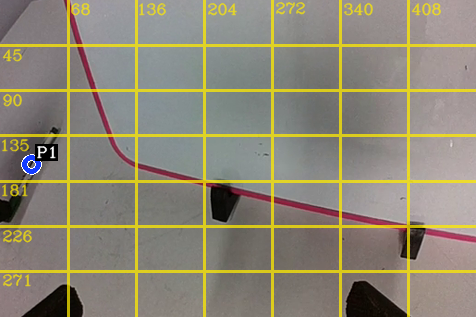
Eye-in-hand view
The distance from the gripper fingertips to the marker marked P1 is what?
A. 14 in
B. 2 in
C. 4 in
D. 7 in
A
